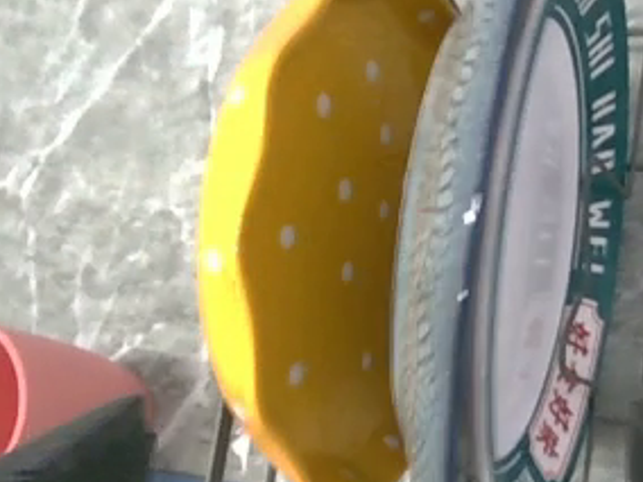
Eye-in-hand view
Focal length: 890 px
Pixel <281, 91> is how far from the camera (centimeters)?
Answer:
26.6cm
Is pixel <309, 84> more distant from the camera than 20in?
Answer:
No
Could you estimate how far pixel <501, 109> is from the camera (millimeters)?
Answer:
211mm
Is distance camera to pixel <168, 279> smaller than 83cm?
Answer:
Yes
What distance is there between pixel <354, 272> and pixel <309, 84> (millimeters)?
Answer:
75mm
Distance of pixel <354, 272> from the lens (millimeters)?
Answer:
328mm
